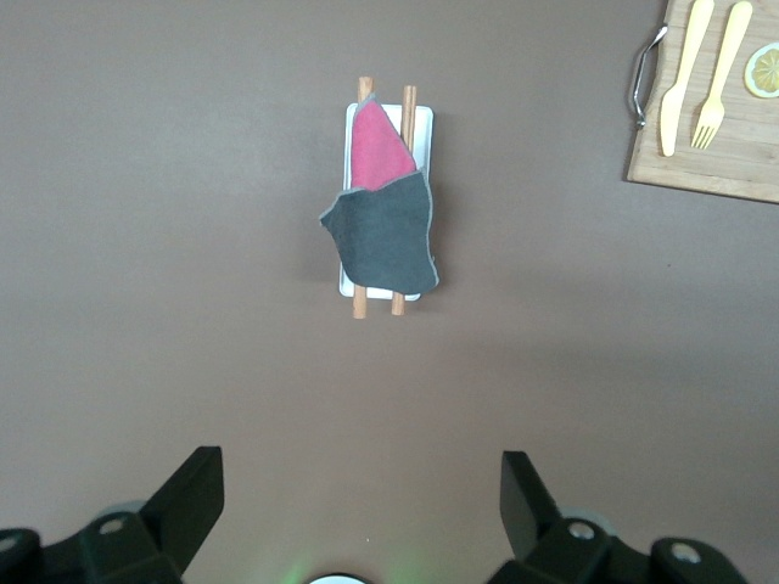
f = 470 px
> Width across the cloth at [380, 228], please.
10.0 centimetres
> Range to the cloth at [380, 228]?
48.6 centimetres
